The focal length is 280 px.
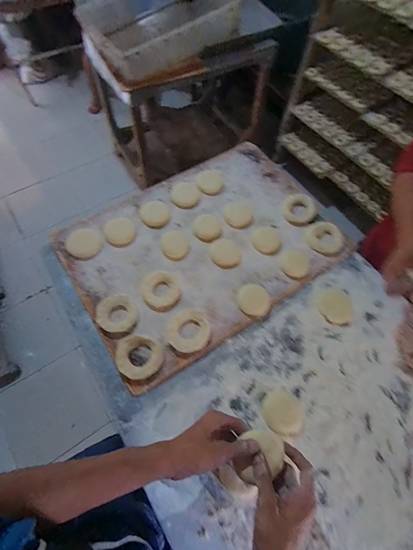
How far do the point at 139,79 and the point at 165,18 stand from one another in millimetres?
873

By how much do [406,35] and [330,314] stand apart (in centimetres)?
150.6

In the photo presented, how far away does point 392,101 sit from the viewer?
55.43 inches

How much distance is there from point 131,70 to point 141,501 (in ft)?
5.081

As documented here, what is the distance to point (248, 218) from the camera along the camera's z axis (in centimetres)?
69.1

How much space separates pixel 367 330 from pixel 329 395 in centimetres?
16.0

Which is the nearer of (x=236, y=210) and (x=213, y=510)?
(x=213, y=510)

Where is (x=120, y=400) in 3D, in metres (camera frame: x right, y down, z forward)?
(-0.156, 0.229, 0.514)

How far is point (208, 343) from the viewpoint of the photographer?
1.824ft

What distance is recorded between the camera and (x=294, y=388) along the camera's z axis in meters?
0.530

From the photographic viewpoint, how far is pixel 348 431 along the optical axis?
1.634 feet

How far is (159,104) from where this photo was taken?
2.212 meters

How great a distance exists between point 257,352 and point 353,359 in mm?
187

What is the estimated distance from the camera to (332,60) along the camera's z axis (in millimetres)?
1493

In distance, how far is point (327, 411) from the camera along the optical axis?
511 millimetres

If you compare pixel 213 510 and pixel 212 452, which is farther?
pixel 213 510

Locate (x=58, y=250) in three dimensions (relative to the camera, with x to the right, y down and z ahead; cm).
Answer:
(-33.7, -5.5, 64.1)

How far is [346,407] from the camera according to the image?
0.516 meters

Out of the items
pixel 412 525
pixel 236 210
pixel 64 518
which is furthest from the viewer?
pixel 236 210

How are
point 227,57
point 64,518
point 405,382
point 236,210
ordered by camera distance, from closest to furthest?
point 64,518 → point 405,382 → point 236,210 → point 227,57

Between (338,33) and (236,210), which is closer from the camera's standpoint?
(236,210)

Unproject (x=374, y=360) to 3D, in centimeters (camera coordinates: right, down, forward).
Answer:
(32.9, 16.7, 55.3)

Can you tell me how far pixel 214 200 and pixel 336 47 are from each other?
136.0cm
